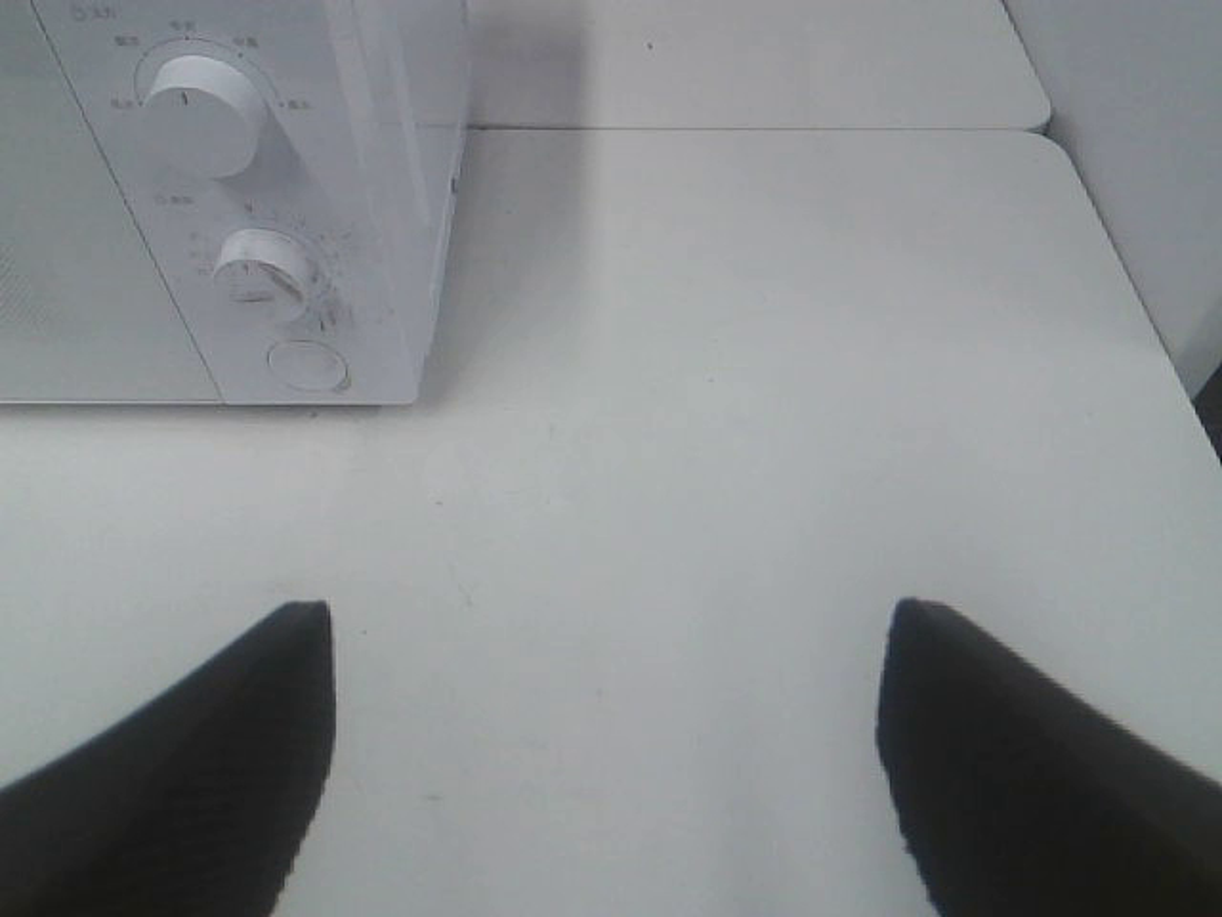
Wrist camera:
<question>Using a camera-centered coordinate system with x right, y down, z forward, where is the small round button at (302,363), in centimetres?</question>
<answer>(-14.0, -2.6, 43.6)</answer>
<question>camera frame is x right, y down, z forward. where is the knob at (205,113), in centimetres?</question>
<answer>(-13.2, -10.0, 31.3)</answer>
